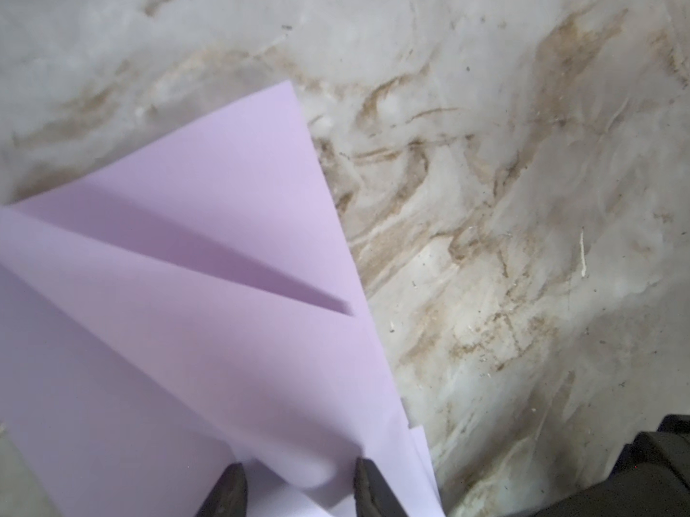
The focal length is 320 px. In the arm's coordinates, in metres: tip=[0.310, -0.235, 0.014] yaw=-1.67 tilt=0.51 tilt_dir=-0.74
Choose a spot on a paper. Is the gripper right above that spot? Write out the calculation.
Paper: at (149, 309)
Where the gripper would land: (289, 473)
Error right in the picture ≈ -0.038 m
Error up in the picture ≈ 0.048 m
Picture right, in the arm's axes = (cos(yaw), sin(yaw)) = (cos(-1.67), sin(-1.67)) = (-0.099, -0.995)
Picture up, in the arm's axes = (-sin(yaw), cos(yaw)) = (0.995, -0.099)
Move = error right × picture right + error up × picture up = -0.038 × (-0.099, -0.995) + 0.048 × (0.995, -0.099) = (0.052, 0.033) m
Target = tip + move = (0.310, -0.235) + (0.052, 0.033) = (0.362, -0.202) m
Distance to move = √(0.052² + 0.033²) = 0.062 m
Lined up (within 0.02 m)? 0.062 ≥ 0.02, so no
